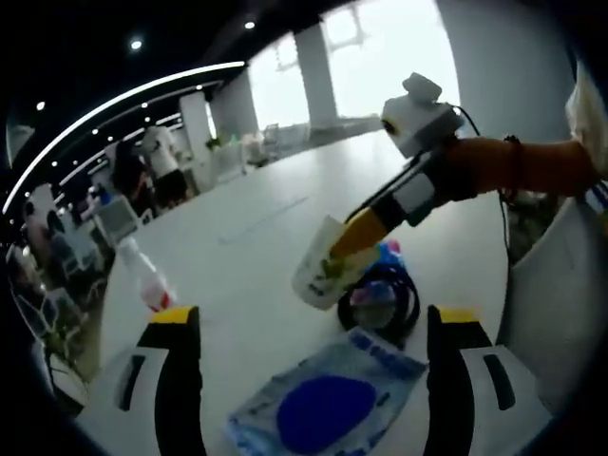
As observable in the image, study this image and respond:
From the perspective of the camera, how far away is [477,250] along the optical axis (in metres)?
0.28

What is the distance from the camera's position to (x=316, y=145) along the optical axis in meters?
2.63

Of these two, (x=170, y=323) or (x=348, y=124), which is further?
(x=348, y=124)

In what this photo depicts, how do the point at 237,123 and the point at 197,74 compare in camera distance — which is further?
the point at 237,123

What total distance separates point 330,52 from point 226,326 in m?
3.18

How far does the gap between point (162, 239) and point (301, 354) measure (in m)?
0.63

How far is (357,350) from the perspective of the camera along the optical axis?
18.4cm

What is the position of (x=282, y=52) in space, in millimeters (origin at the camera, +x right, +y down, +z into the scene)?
(-525, -3038, 2624)

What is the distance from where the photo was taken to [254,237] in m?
0.47

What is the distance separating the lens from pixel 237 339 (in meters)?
0.24

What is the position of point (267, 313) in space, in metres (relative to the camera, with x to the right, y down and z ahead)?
(-0.067, 0.135, 0.275)

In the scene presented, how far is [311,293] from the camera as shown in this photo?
0.18 metres

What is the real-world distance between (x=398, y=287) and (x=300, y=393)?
0.17m

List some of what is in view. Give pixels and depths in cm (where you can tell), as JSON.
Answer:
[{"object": "water bottle", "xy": [148, 281]}, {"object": "white paper cup", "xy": [321, 273], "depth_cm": 17.2}, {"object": "white table", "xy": [256, 228], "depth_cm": 50.9}, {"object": "black coiled cable", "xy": [381, 299]}, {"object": "blue tissue pack", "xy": [326, 410]}]

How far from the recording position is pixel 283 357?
20.9 centimetres

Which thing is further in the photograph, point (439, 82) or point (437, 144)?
point (439, 82)

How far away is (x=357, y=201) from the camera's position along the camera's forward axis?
0.54m

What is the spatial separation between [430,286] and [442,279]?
2.6 cm
